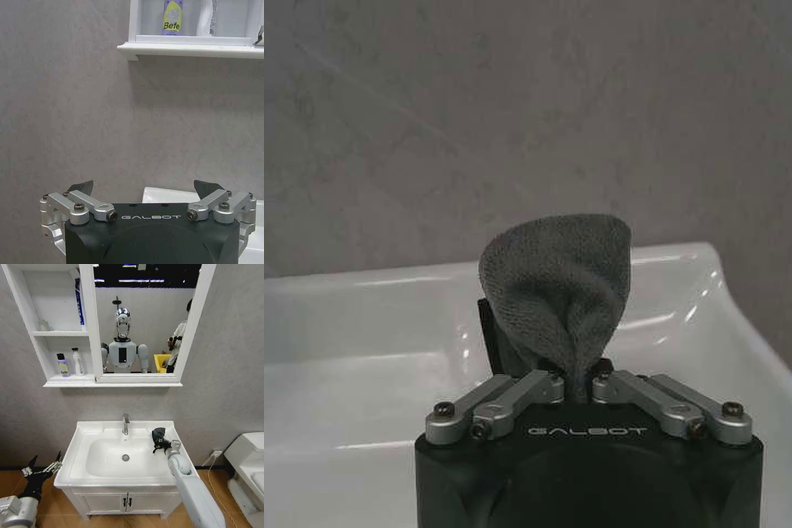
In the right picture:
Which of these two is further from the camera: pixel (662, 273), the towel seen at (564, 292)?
Looks like pixel (662, 273).
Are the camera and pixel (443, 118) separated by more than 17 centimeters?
yes
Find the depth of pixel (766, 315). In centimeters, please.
About 38.7 centimeters from the camera.
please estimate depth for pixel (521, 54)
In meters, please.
Estimated at 0.294 meters.
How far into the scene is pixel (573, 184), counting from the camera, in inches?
About 13.1 inches from the camera.
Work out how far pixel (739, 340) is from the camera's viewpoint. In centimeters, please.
Close to 27.7 centimeters.
